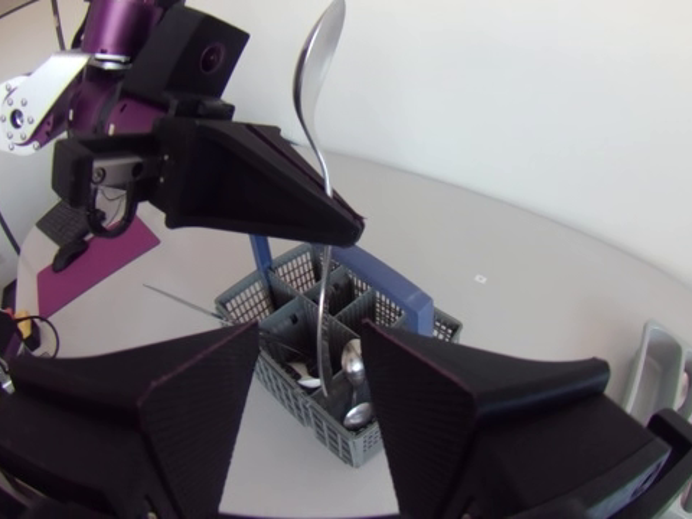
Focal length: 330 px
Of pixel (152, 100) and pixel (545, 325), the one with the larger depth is pixel (545, 325).
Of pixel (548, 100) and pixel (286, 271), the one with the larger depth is pixel (548, 100).
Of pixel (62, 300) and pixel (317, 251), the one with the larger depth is pixel (62, 300).
